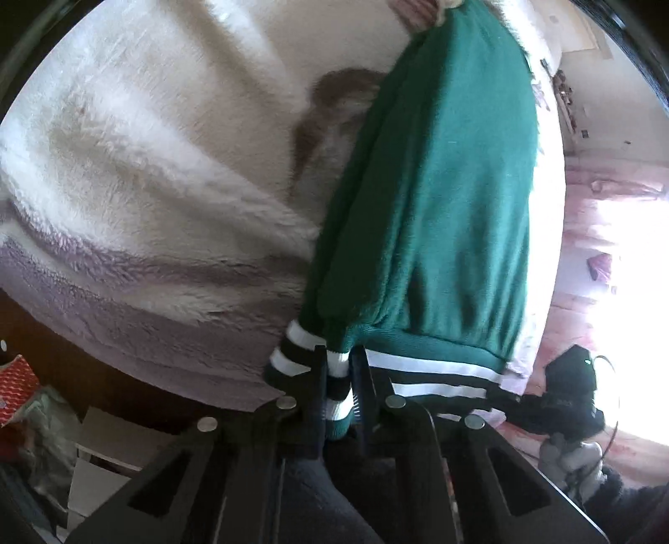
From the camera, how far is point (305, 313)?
13.0 centimetres

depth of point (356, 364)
10.3 centimetres

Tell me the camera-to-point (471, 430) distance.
5.8 centimetres

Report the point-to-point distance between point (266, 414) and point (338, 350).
5.2 centimetres

